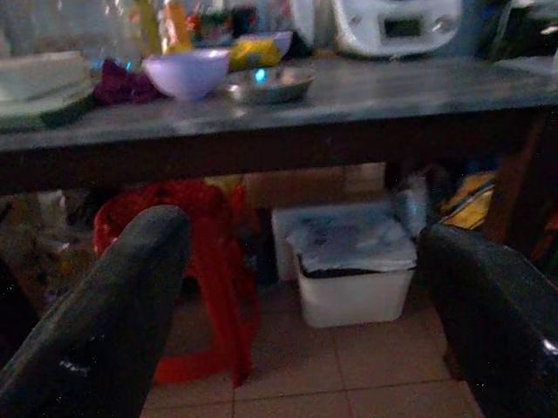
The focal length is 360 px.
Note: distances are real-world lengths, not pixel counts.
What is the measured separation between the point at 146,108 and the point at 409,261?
687 millimetres

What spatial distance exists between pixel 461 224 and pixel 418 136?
0.502 m

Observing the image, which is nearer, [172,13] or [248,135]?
[248,135]

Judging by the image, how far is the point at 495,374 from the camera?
6.8 cm

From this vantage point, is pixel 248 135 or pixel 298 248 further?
pixel 298 248

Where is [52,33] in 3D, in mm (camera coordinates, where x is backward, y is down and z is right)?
(-911, -450, -595)

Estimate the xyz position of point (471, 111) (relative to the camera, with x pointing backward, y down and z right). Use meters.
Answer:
(-0.485, -0.132, 0.259)

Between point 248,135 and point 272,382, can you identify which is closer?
point 248,135

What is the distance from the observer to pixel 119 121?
49.1 cm

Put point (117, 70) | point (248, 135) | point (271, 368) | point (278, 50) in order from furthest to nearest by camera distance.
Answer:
point (271, 368), point (278, 50), point (117, 70), point (248, 135)

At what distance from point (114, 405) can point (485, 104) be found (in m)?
0.544

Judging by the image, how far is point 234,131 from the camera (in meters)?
0.492

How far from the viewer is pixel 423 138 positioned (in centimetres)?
51.9

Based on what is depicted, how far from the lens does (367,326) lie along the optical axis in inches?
39.68

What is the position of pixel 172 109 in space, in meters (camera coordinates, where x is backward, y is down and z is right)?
(-0.526, -0.146, -0.164)

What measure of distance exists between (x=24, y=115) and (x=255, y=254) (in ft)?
2.489

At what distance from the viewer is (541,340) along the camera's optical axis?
58 mm

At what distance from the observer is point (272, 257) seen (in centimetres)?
115.0

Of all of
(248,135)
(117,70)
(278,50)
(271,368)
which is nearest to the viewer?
(248,135)

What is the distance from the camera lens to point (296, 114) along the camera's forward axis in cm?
47.0

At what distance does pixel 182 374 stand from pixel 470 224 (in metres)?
0.789

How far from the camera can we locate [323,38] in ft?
3.229

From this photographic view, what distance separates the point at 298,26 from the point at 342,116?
23.56 inches
